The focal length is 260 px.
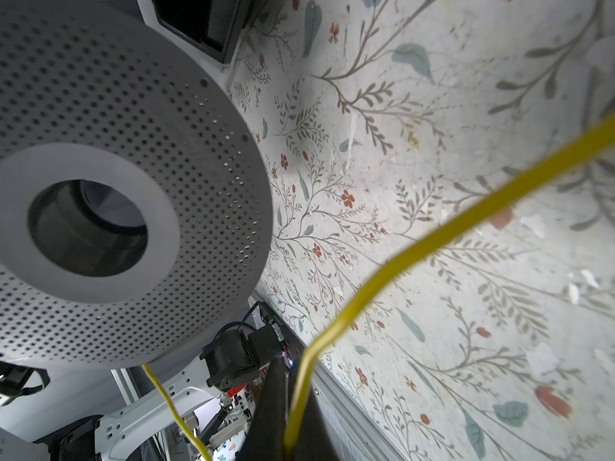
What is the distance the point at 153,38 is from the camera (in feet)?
0.332

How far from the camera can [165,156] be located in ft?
0.394

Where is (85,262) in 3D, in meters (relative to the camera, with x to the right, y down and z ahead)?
(-0.124, 0.017, 0.136)

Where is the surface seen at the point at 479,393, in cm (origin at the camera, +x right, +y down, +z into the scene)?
(9.7, 8.6, 15.6)

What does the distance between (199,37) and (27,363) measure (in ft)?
0.878

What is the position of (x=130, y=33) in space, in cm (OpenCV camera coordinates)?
(-7.2, -7.5, 9.8)

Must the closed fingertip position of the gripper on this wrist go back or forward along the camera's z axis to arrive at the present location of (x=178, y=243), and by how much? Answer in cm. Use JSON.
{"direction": "forward", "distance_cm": 4.7}

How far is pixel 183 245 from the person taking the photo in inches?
5.63

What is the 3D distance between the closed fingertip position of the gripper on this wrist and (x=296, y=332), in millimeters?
373

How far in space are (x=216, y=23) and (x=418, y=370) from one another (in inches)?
11.91

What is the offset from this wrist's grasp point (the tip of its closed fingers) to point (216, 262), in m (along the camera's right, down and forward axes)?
(-0.048, -0.030, 0.060)

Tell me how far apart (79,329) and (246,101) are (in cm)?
27.3

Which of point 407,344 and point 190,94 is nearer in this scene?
point 190,94

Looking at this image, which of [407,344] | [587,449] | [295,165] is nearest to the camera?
[587,449]

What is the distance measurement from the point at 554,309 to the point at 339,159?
0.453ft

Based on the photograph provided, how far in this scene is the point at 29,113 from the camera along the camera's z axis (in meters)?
0.095

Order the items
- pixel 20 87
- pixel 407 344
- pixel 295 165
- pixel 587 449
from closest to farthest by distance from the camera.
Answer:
pixel 20 87, pixel 587 449, pixel 407 344, pixel 295 165

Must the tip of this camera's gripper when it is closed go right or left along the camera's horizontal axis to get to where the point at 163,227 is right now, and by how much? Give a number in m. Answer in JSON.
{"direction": "left", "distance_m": 0.070}

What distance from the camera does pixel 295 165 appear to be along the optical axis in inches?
10.18

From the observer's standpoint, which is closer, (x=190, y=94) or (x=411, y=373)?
(x=190, y=94)

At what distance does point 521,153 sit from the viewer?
0.102m

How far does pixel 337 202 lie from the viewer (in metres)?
0.216

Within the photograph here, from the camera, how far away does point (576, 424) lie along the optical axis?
0.118 m

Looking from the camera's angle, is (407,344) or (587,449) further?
(407,344)

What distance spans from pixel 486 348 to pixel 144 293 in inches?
7.47

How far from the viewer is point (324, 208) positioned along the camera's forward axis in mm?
236

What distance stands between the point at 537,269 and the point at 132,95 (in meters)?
0.182
